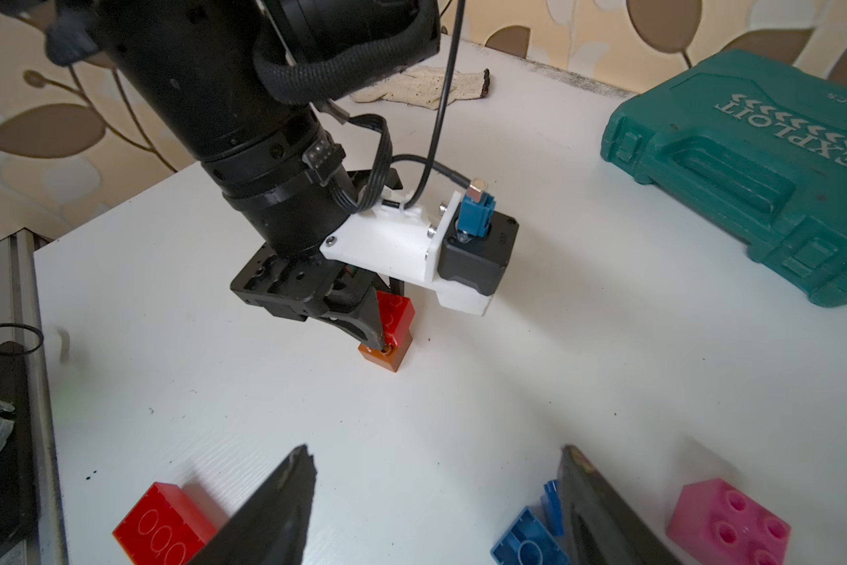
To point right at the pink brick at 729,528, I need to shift 14.7 cm to the right and 8.5 cm down.
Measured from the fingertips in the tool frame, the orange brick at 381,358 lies 4.1 cm to the left, 7.3 cm down and 14.0 cm forward.
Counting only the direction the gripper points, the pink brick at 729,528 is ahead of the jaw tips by 3.3 cm.
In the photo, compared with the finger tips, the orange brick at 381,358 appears higher.
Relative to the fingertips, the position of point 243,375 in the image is higher.
